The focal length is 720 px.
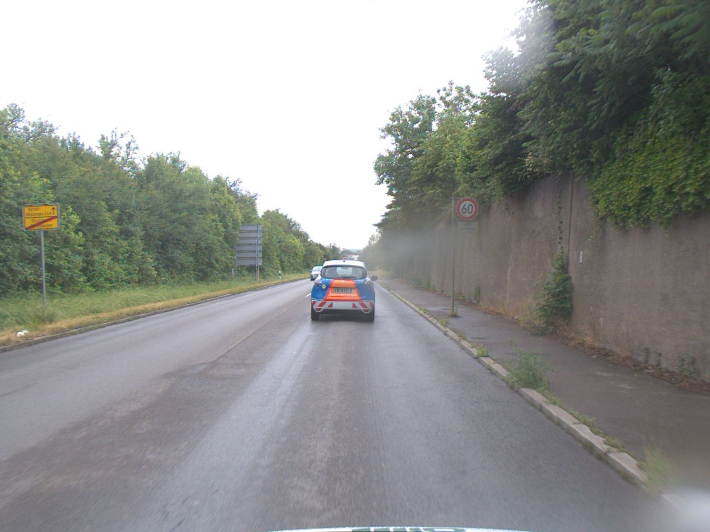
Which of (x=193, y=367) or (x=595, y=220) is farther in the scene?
(x=595, y=220)

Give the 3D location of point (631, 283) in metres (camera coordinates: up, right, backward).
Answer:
(-0.26, 4.39, -11.29)

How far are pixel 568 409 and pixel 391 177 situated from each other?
42.0 meters

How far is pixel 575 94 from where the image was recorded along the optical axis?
11.9 meters

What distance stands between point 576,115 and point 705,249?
3.74 meters

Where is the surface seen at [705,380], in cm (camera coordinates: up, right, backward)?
(-130, 417, -844)

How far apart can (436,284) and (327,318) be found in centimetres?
2013

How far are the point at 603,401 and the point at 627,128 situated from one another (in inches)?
204

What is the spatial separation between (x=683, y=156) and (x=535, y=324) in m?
6.95

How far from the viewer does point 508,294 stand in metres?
20.0

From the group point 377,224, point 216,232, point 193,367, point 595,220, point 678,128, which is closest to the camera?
point 678,128

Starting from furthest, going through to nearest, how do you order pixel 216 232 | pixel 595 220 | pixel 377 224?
1. pixel 377 224
2. pixel 216 232
3. pixel 595 220

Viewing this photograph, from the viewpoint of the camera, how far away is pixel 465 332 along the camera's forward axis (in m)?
14.7

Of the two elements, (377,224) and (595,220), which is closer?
(595,220)

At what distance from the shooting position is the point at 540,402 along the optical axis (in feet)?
25.8

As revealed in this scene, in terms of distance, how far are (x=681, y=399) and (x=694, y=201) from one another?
2621 millimetres

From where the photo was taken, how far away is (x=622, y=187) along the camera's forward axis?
1101 centimetres

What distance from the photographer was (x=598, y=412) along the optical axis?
7.03 metres

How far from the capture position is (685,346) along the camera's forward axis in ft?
30.5

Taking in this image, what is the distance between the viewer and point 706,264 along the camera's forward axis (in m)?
8.87

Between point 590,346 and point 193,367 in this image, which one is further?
point 590,346

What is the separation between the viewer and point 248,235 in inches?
2449

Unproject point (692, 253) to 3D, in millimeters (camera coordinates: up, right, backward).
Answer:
(160, 4419, -9282)
